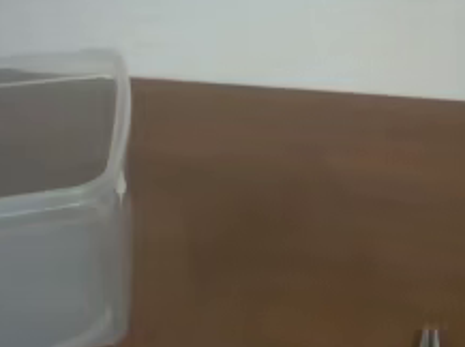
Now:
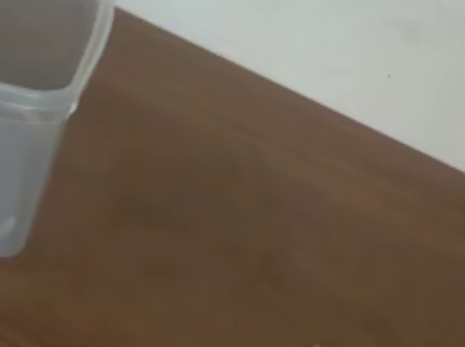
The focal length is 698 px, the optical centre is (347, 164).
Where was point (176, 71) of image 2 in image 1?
[217, 114]
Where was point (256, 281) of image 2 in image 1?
[350, 284]
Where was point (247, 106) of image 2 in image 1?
[292, 121]
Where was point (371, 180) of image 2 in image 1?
[434, 147]
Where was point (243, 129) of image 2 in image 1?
[295, 144]
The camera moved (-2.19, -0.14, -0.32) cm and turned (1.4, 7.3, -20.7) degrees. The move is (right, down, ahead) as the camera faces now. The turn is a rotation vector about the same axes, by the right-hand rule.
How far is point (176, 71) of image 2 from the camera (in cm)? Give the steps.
Same point in image 1: (217, 114)
Lens distortion: small
Without the rotation = (217, 114) rotated by (-1.4, -7.3, 20.7) degrees = (149, 69)
Disparity in x = 149 - 176 = -27 px
Pixels from centre = 149 - 347 = -198 px
Depth = (focal length * move right - pixels from centre * move ahead) / disparity = (698 * (-2.19) - (-198) * (-0.32)) / (-27) = (-1528.62 - 63.36) / (-27) = -1591.98 / (-27) = 59.0 cm
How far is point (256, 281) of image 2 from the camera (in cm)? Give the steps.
Same point in image 1: (350, 284)
Lens distortion: small
Without the rotation = (350, 284) rotated by (-1.4, -7.3, 20.7) degrees = (216, 280)
Disparity in x = 216 - 256 = -40 px
Pixels from centre = 216 - 347 = -131 px
Depth = (focal length * move right - pixels from centre * move ahead) / disparity = (698 * (-2.19) - (-131) * (-0.32)) / (-40) = (-1528.62 - 41.92) / (-40) = -1570.54 / (-40) = 39.3 cm
